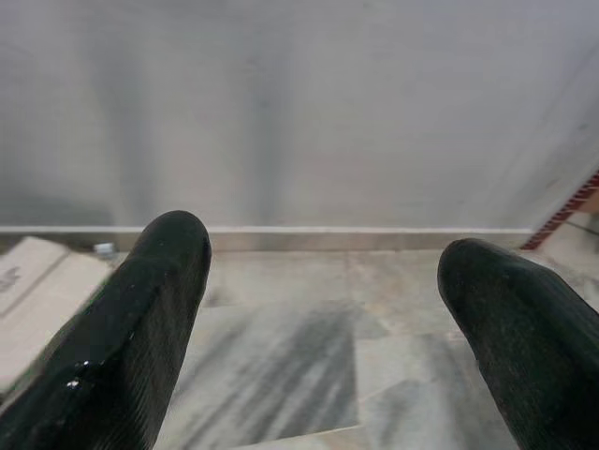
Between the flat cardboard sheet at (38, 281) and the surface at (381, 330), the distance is 78 centimeters.
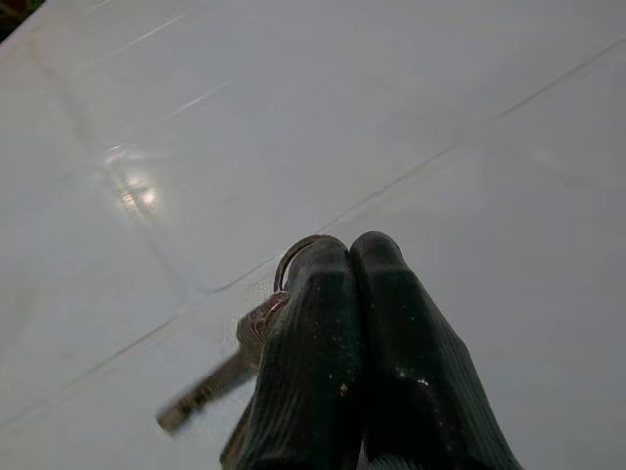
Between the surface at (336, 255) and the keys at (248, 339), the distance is 4 centimeters.
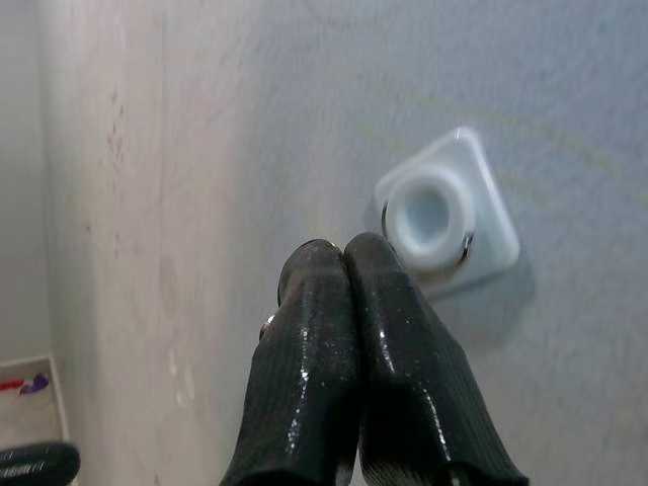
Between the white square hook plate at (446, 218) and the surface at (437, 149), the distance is 2 centimeters.
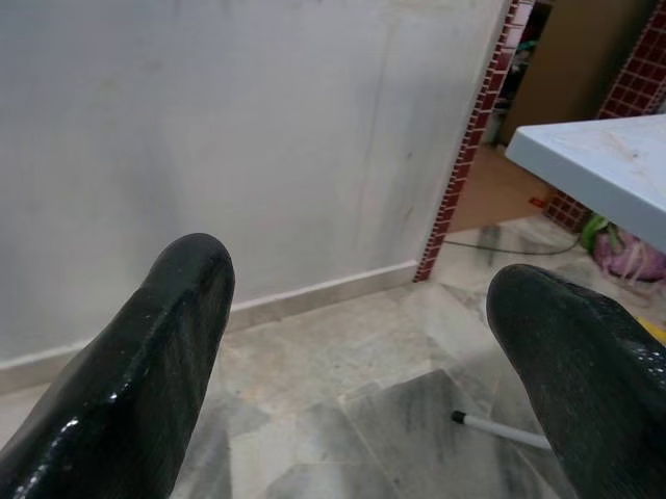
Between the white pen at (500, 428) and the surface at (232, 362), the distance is 67 centimeters.
